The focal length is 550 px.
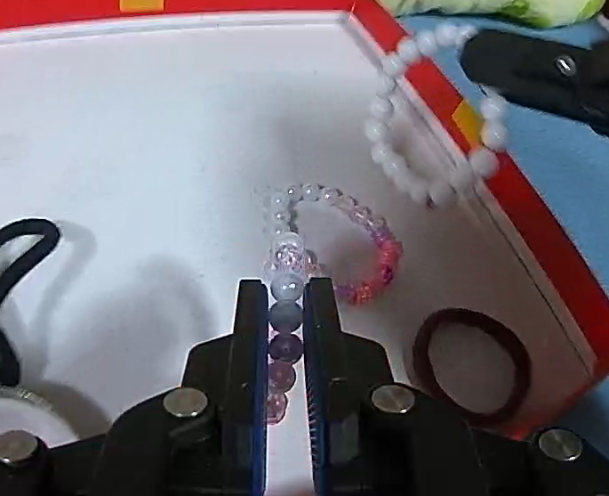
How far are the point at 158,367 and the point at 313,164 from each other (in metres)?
0.116

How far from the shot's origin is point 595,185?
30.5 cm

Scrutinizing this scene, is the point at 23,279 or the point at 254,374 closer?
the point at 254,374

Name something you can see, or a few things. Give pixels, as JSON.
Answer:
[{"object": "pale pink-and-purple bead bracelet", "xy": [284, 319]}, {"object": "white bead bracelet", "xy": [424, 123]}, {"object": "dark red hair band", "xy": [470, 363]}, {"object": "pink bead bracelet", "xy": [348, 243]}]

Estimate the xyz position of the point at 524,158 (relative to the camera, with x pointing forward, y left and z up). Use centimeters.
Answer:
(30.1, -13.0, 4.9)

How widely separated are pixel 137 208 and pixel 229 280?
4.7cm

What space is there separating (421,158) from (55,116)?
177mm

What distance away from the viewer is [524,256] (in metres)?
0.238

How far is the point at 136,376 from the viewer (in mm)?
167

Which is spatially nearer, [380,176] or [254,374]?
[254,374]

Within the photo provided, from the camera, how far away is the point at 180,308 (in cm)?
18.6

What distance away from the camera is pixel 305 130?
0.255 meters

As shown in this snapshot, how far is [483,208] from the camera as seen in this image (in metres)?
0.254

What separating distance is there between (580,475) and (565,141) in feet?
1.037

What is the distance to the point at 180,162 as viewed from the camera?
224 mm

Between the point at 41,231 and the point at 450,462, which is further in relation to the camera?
the point at 41,231

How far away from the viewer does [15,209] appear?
0.624 feet

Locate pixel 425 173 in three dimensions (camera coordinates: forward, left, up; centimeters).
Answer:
(25.7, -5.8, 3.5)
